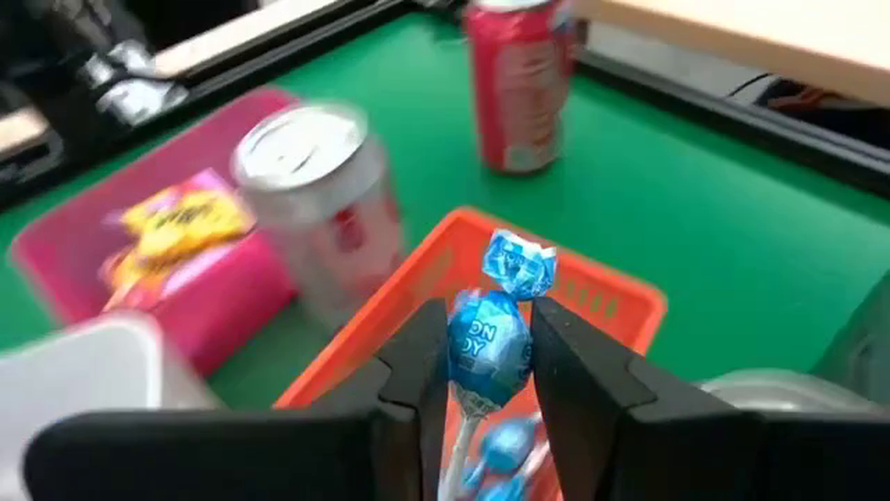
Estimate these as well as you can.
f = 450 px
Operator: If this photo were mirrored left to right, would the part of the orange tray at <619, 304> end up on the right half?
Robot: no
Operator: If I add a logo on one half, which half keeps it off the part of the orange tray at <619, 304>, right or left?
Robot: left
